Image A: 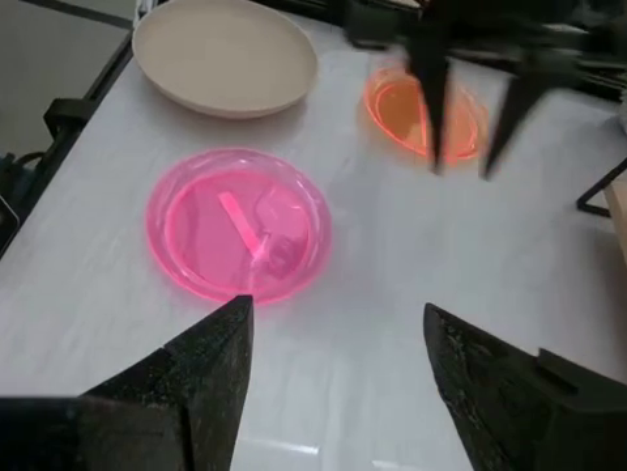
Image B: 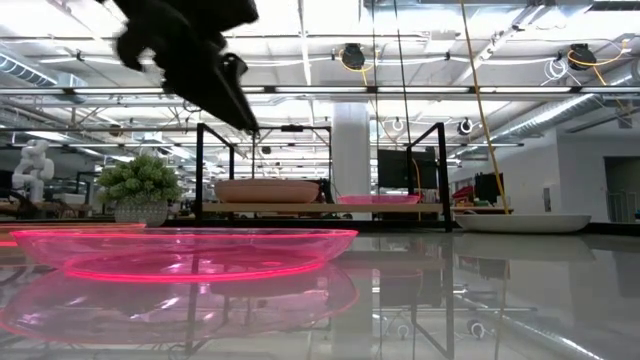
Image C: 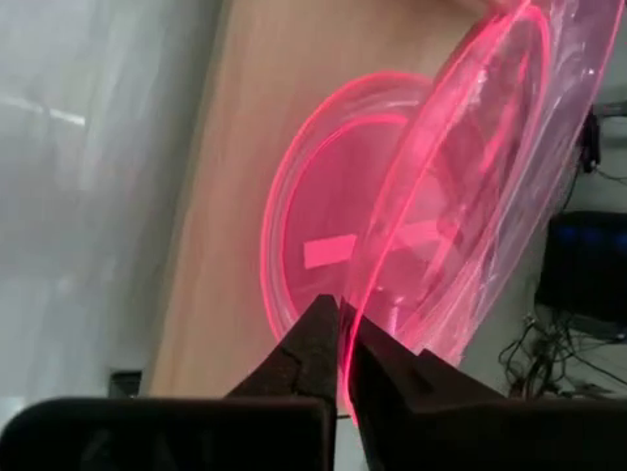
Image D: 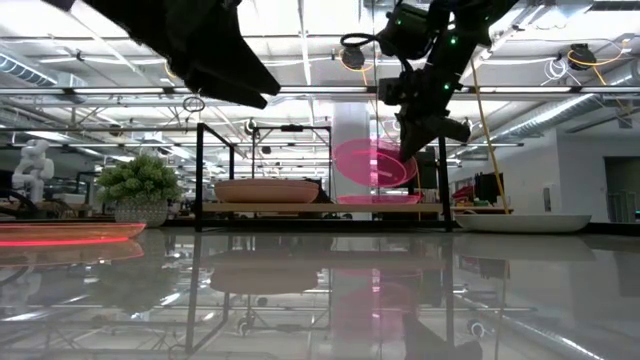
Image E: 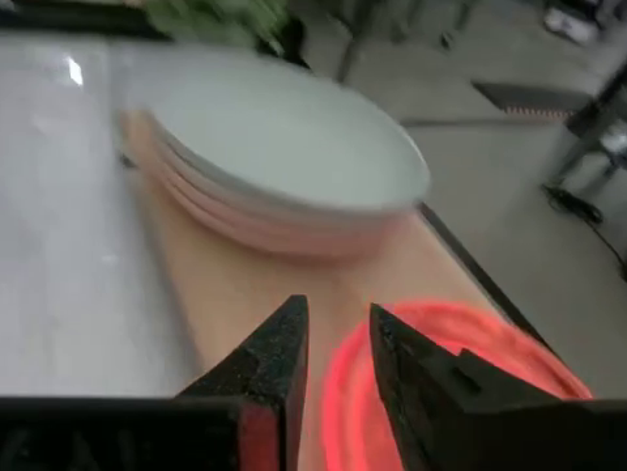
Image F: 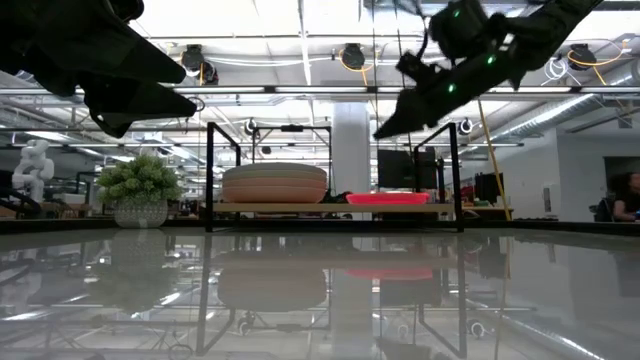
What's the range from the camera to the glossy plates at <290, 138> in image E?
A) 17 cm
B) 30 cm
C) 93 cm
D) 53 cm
B) 30 cm
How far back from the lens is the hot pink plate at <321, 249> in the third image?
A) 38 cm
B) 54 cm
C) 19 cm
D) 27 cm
C) 19 cm
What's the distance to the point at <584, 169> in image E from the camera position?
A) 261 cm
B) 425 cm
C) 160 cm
A) 261 cm
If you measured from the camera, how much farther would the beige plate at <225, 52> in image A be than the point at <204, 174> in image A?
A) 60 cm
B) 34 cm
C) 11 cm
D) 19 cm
C) 11 cm
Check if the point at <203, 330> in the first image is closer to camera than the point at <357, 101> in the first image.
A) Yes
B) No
A) Yes
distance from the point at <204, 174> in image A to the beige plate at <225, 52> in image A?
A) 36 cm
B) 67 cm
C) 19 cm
C) 19 cm
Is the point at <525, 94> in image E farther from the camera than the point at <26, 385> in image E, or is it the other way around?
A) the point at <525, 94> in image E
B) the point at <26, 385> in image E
A) the point at <525, 94> in image E
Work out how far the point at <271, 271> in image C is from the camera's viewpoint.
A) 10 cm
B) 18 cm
B) 18 cm
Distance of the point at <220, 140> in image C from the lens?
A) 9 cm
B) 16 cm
B) 16 cm
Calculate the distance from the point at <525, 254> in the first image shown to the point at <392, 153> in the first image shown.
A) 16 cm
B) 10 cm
A) 16 cm
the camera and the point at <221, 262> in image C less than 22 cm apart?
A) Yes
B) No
A) Yes
